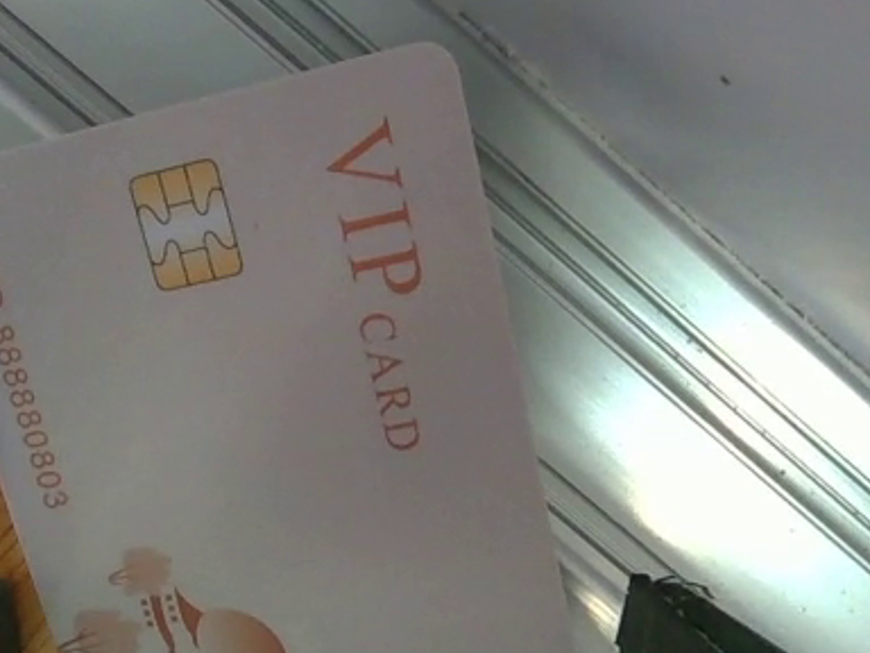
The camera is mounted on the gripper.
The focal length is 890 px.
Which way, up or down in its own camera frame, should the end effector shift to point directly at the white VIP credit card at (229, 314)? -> Up, in the image.
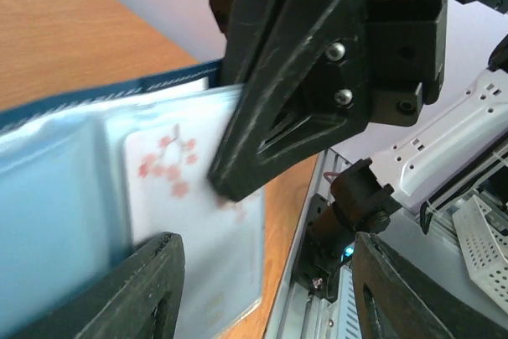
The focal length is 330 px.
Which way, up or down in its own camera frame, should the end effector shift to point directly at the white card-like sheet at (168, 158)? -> Up, in the image.
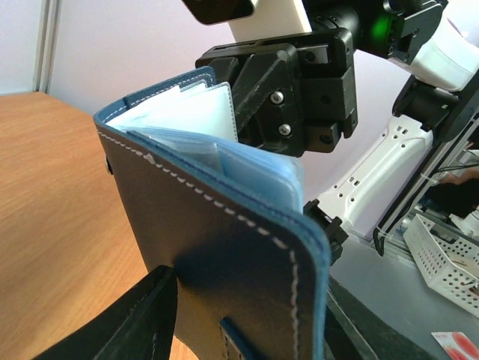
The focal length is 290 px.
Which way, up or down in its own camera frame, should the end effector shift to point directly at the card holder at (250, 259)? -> Up, in the image.
